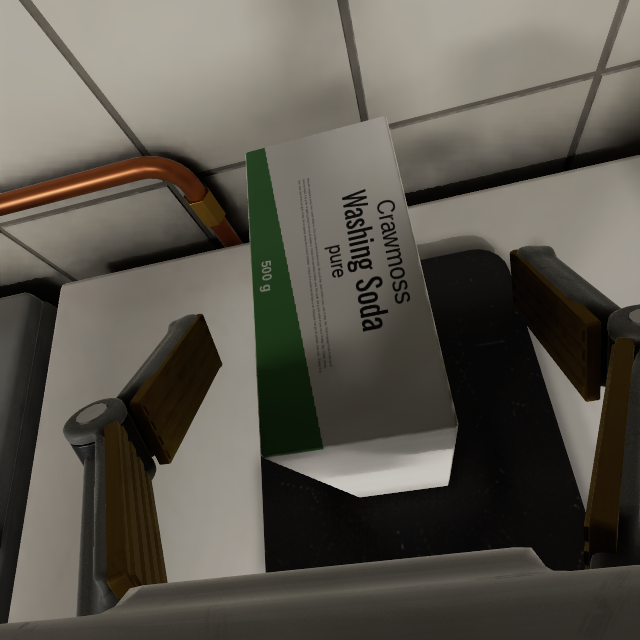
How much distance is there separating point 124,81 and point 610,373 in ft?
0.945

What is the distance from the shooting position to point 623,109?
32.9cm

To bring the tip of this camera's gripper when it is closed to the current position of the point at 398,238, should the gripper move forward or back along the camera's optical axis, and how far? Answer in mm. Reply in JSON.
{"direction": "back", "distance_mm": 36}

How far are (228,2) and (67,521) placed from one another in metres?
0.329

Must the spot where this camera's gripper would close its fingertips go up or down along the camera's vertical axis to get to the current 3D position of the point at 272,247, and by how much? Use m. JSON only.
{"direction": "up", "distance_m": 0.023}

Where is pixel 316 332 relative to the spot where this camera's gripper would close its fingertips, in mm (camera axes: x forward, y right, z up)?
(-42, -14, -2)

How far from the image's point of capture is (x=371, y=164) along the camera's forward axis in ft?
0.489

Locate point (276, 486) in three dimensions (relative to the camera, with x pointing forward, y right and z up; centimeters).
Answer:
(27.4, -2.5, -9.7)

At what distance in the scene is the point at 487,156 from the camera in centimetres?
35.7

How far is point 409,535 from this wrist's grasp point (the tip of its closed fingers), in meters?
0.140

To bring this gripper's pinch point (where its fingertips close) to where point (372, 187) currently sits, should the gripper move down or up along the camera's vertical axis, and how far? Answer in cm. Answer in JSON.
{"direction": "up", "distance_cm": 4.2}

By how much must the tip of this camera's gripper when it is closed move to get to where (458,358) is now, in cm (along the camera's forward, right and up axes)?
(10.8, 7.0, -2.2)

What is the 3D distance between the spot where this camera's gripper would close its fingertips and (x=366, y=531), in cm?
14.0

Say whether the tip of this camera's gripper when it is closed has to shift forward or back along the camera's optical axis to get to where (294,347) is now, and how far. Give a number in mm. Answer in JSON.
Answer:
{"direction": "back", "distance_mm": 42}

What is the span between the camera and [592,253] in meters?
0.305

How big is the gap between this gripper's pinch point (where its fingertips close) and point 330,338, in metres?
0.045

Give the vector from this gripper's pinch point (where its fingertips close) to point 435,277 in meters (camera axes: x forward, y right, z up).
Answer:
(0.132, 0.062, 0.028)

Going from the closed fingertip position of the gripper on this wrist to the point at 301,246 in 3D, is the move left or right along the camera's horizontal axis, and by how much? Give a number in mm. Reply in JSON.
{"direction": "left", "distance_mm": 18}

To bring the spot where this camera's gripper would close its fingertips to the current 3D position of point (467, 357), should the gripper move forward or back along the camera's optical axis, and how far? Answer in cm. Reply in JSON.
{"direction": "forward", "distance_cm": 10.7}

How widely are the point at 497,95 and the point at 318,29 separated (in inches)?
5.04
